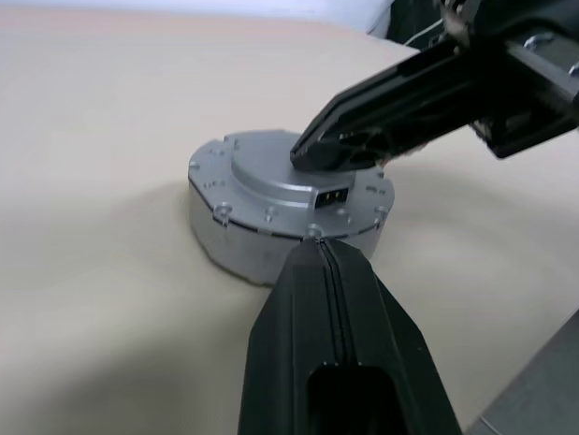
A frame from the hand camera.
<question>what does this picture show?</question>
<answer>it shows a black gripper reaching around a round grey metal device on a pale surface.</answer>
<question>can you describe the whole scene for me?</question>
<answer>a round, silvery-grey metal device with small screws around its edge sits on a pale beige surface. two black gripper fingers reach in around it, one from the bottom and one from the right. the rest of the surface is mostly bare, with a few soft shadows on it.</answer>
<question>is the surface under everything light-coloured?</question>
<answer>yes, it's pale beige.</answer>
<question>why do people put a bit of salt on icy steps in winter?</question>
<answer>salt lowers the freezing point of water, so it helps the ice melt.</answer>
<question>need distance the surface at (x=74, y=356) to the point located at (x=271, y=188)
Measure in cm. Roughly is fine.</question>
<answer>About 9 cm.</answer>
